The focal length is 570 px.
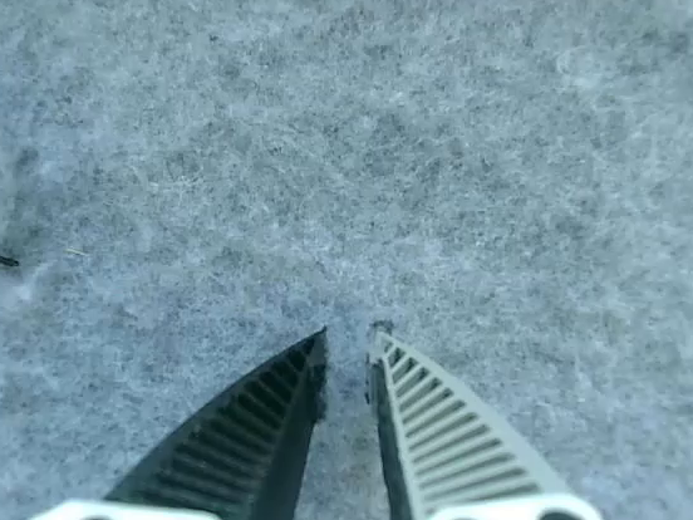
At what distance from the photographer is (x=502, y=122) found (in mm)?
133

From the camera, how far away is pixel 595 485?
0.126 m

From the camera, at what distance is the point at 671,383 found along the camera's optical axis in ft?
0.413

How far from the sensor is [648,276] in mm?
127

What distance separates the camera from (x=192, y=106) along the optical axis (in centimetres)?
14.1

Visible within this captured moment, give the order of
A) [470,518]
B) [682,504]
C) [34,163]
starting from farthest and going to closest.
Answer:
[34,163], [682,504], [470,518]

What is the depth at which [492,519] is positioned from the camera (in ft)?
0.245

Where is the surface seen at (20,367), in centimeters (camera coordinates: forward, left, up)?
(14.3, 8.2, -2.7)

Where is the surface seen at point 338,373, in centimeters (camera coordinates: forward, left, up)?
(13.4, 0.2, -2.7)

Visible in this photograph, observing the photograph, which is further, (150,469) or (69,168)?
(69,168)

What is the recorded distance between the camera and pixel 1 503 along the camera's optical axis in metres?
0.141

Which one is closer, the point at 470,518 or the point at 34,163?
the point at 470,518

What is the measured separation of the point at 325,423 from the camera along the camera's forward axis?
134mm

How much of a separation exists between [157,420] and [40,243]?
5.4 cm

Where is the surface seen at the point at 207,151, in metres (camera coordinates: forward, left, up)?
(0.140, 0.034, 0.027)

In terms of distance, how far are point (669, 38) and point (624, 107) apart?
0.019 meters

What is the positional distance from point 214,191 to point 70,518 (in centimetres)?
8.4

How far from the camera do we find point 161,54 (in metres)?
0.143

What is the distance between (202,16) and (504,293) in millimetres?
100

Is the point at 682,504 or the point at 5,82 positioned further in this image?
the point at 5,82

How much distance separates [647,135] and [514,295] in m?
0.047

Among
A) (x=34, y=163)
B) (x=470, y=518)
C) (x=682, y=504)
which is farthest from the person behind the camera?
(x=34, y=163)

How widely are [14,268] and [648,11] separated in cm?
16.5
